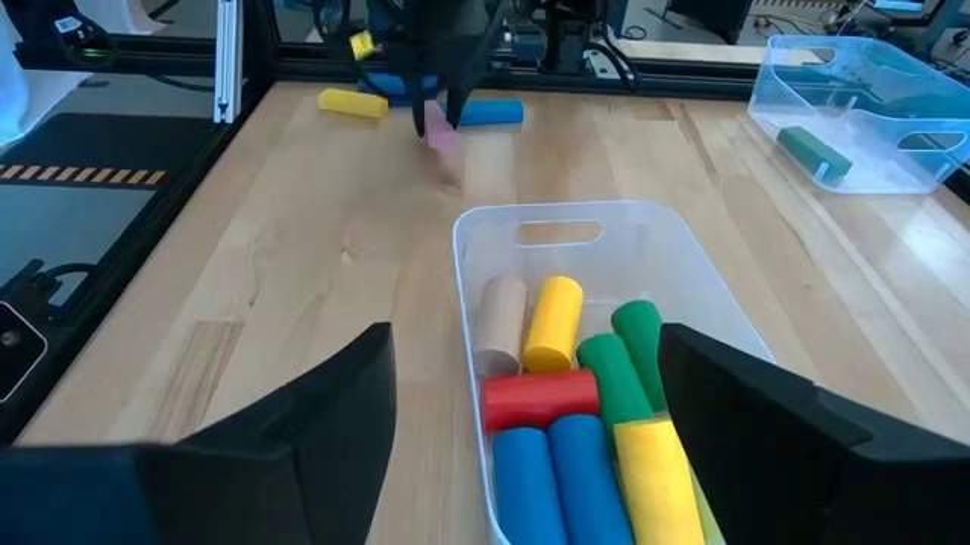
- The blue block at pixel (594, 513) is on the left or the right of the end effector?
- Right.
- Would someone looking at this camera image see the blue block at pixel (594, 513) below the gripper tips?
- Yes.
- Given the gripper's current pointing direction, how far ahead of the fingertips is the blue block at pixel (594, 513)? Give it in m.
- Still 0.070 m.
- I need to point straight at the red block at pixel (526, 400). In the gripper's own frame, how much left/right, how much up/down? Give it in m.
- It's 0.011 m to the right and 0.099 m down.
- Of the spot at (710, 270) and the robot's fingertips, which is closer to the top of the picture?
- The spot at (710, 270) is closer to the top edge than the robot's fingertips.
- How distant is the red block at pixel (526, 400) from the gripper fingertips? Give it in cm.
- Looks like 15.8 cm.
